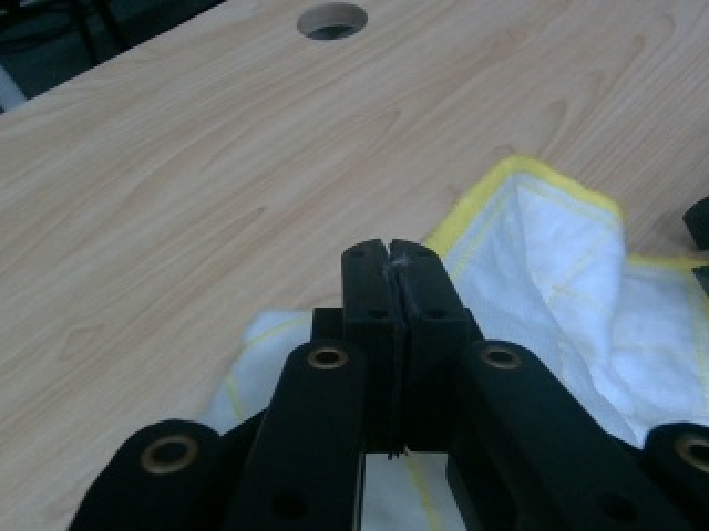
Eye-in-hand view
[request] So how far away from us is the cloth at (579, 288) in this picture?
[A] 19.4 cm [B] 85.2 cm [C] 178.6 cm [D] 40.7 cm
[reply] A
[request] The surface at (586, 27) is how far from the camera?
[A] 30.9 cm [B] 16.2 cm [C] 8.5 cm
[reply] A
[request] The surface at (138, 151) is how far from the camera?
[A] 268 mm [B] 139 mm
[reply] A
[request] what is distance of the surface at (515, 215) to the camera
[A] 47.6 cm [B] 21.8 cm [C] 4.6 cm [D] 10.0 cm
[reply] B
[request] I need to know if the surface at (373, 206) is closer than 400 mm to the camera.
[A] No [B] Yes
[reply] B
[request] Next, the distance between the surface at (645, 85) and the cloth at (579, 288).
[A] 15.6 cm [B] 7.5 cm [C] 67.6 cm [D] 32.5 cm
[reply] A
